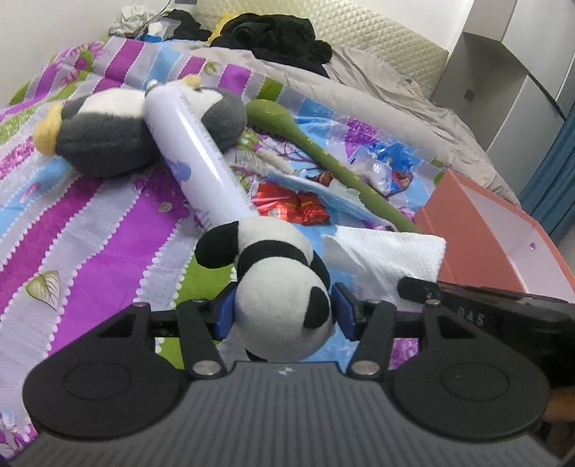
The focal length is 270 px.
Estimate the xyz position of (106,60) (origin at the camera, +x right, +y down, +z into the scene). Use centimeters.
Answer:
(-49.6, -45.4, 51.0)

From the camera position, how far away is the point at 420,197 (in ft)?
1.79

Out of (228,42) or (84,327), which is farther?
(228,42)

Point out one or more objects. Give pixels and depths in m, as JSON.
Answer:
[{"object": "panda plush", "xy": [276, 280], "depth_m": 0.116}, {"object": "white spray can", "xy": [194, 158], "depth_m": 0.281}, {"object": "grey penguin plush", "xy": [107, 140], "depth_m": 0.262}, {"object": "striped floral bedspread", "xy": [107, 230], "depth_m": 0.264}]

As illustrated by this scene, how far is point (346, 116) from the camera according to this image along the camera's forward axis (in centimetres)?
61.6

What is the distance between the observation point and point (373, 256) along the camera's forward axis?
9.38 inches

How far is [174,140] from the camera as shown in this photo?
11.08 inches

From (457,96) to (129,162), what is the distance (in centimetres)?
242.0

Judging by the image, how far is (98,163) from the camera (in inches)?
10.76

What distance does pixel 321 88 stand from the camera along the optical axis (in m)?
0.63

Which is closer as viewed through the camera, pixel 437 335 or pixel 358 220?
pixel 437 335

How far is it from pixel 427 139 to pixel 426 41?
156.0cm

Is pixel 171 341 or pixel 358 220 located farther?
pixel 358 220

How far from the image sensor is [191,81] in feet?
1.18

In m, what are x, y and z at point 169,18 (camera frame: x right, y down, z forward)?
(-0.771, -1.355, 1.245)

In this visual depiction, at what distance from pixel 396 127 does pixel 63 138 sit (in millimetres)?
714

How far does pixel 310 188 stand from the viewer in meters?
0.39

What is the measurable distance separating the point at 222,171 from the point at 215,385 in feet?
0.86
